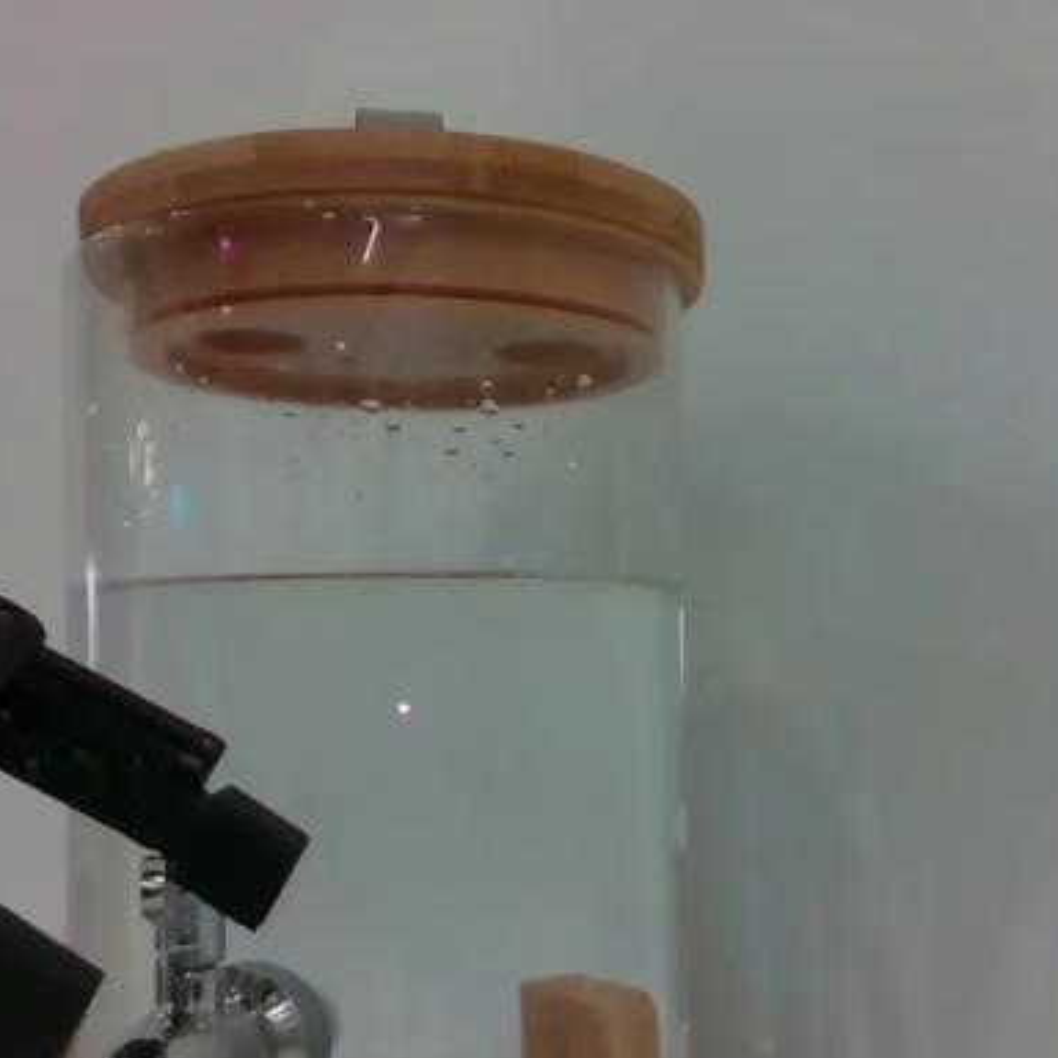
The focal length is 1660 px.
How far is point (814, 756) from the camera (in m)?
0.50
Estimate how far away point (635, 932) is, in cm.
37.9
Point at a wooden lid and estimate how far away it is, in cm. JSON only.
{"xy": [298, 163], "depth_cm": 35.1}
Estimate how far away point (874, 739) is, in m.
0.48
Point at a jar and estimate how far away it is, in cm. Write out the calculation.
Pixel: (373, 356)
Edges: (84, 652), (679, 652)
Apparent size = 679 − 84 = 595 px
True size ≈ 13.8 cm
Distance from the camera = focal length × true size ÷ apparent size = 1660 × 13.8 ÷ 595 = 38.5 cm
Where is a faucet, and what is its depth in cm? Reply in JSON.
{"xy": [232, 1048], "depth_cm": 33.2}
